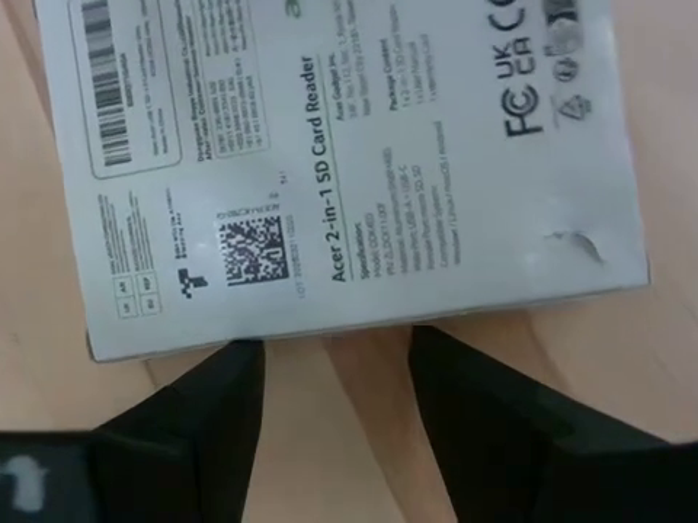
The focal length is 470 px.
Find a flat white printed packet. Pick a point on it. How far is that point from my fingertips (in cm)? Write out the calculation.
Where the fingertips would meet: pixel (343, 347), depth ~ 11.0 cm
Flat white printed packet: pixel (339, 160), depth ~ 8.9 cm
Ahead = object depth - fingertip depth = 8.9 - 11.0 = -2.1 cm
Right of the fingertips ~ -0.3 cm
Down from the fingertips ~ -3.9 cm
Straight-line distance = sqrt(ahead**2 + right**2 + down**2) = sqrt((-2.1)**2 + (-0.3)**2 + (-3.9)**2) = 4.4 cm
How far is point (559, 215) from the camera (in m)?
0.083
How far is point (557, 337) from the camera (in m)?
0.115
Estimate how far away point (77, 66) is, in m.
0.096
